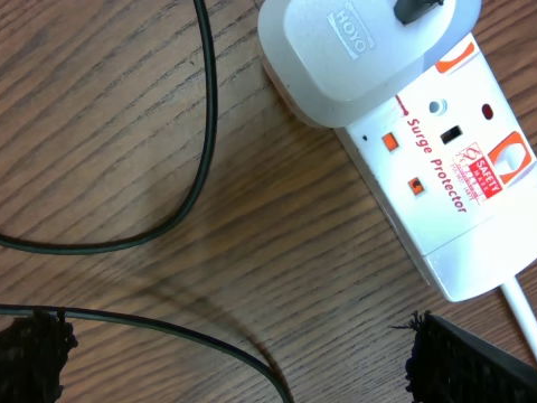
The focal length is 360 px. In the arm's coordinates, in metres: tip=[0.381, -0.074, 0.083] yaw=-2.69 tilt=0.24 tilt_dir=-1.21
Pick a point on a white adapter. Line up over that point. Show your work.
White adapter: at (382, 78)
Going straight down, the gripper lands at: (240, 234)
Offset right in the picture ≈ 0.043 m
Offset up in the picture ≈ 0.068 m
Picture right, in the arm's axes = (cos(yaw), sin(yaw)) = (cos(-2.69), sin(-2.69)) = (-0.900, -0.436)
Picture up, in the arm's axes = (-sin(yaw), cos(yaw)) = (0.436, -0.900)
Move = offset right × picture right + offset up × picture up = 0.043 × (-0.900, -0.436) + 0.068 × (0.436, -0.900) = (-0.009, -0.080) m
Target = tip + move = (0.381, -0.074) + (-0.009, -0.080) = (0.372, -0.154) m
Length of the move = √((-0.009)² + (-0.080)²) = 0.081 m
Lined up before moving (within 0.02 m)? 0.081 ≥ 0.02, so no
